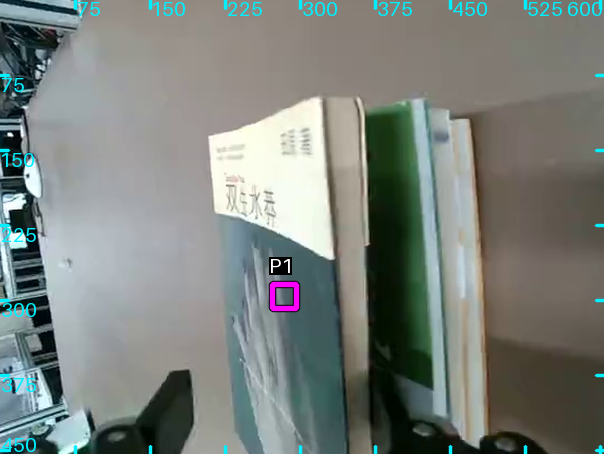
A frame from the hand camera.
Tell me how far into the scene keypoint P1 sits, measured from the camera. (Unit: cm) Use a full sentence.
The distance between the camera and keypoint P1 comes out to 18.7 centimetres.
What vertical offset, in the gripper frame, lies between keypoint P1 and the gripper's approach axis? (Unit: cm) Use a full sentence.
In the eye-in-hand camera, the up/down gap between the gripper's aim and keypoint P1 is 2.2 centimetres up.
